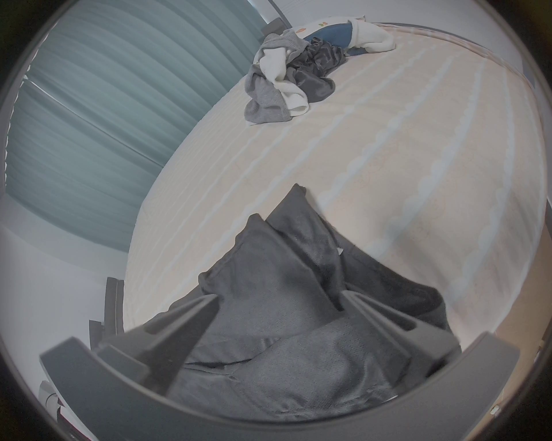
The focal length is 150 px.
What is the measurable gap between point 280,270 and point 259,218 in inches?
2.85

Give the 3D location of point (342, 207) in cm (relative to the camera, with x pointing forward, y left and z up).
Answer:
(14.7, -6.9, 1.4)

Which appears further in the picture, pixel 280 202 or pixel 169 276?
pixel 169 276

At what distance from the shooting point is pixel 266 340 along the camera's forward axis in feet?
0.40

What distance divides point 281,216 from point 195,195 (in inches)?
11.60

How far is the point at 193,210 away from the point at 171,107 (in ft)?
4.46

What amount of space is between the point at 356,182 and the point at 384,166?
0.122 ft

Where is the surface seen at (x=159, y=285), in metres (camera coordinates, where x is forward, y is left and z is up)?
(0.323, 0.319, -0.179)

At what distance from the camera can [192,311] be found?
6.7 cm

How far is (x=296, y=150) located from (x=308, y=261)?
0.17m

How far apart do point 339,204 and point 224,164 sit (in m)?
0.28

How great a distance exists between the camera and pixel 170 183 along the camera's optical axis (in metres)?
0.60

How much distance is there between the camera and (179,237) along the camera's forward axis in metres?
0.33

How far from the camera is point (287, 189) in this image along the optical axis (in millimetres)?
196

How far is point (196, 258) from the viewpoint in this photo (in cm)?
25.6

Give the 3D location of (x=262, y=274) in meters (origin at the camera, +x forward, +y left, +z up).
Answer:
(0.151, 0.014, -0.057)

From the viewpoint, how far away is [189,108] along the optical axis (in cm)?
103.0

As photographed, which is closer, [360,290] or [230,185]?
[360,290]

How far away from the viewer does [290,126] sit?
246mm

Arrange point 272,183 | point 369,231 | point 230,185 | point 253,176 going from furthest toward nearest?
1. point 230,185
2. point 253,176
3. point 272,183
4. point 369,231

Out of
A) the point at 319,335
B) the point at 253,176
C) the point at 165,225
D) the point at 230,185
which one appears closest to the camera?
the point at 319,335

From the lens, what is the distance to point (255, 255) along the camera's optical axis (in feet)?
0.55

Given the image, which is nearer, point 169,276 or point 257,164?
point 257,164
